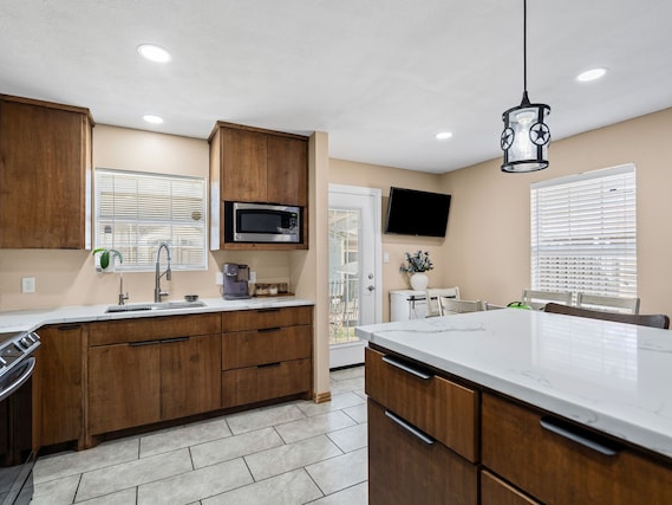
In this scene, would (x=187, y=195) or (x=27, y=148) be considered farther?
(x=187, y=195)

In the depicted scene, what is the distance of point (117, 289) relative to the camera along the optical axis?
3033 millimetres

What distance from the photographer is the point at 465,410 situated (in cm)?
101

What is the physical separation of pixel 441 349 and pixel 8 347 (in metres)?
1.93

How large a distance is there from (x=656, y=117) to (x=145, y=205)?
4.33 meters

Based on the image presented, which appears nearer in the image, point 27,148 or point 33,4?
point 33,4

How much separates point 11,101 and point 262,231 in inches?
77.9

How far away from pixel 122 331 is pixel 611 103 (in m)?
3.97

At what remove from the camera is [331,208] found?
4.10 meters

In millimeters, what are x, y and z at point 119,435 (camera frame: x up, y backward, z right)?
(-1332, -2563, -1574)

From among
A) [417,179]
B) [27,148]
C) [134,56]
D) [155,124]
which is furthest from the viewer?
[417,179]

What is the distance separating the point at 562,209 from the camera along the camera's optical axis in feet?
11.5

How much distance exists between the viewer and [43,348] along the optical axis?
7.40 ft

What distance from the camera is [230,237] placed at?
122 inches

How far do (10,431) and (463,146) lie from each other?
3.96 m

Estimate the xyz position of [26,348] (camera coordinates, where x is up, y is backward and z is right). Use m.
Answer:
(-0.49, -1.80, -1.59)

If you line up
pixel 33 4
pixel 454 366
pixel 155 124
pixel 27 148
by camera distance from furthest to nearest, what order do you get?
1. pixel 155 124
2. pixel 27 148
3. pixel 33 4
4. pixel 454 366

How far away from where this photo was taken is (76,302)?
2.90 metres

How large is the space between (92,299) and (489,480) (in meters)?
3.18

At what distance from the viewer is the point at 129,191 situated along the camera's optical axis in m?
3.12

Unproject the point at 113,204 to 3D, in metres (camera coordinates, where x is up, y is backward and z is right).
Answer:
(0.42, -3.06, -1.93)

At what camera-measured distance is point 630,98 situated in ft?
8.54

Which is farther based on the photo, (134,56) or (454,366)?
(134,56)
